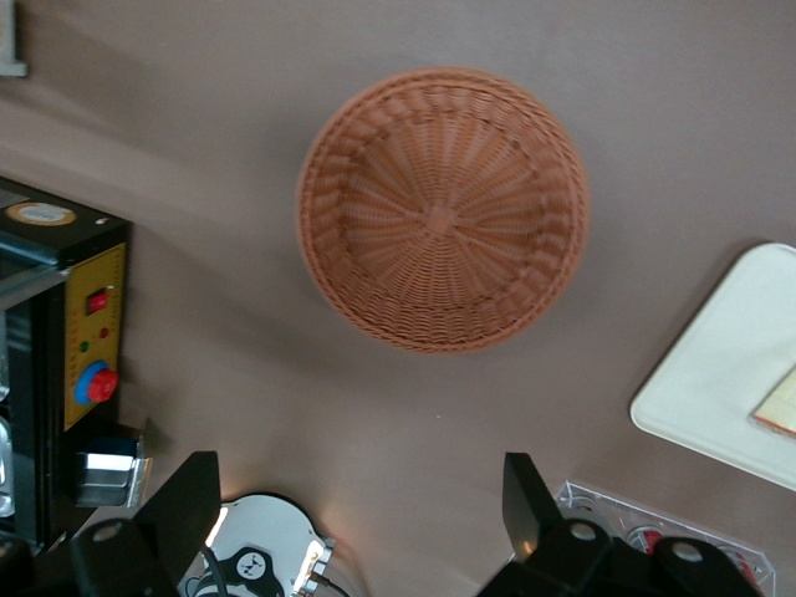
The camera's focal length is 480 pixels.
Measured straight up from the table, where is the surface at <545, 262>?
0.032 m
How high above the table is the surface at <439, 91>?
0.041 m
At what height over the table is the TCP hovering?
0.411 m
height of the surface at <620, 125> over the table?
0.000 m
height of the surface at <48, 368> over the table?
0.132 m
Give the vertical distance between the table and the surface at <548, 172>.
0.030 m
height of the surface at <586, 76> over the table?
0.000 m
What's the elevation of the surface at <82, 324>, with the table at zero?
0.090 m
